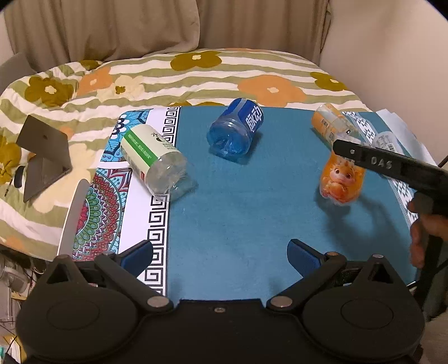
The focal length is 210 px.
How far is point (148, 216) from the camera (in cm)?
25.7
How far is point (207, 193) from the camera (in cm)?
27.9
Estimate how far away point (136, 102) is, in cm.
73.2
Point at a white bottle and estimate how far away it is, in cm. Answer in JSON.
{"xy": [159, 165], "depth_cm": 23.3}
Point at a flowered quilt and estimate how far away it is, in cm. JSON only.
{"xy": [81, 99], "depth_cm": 76.8}
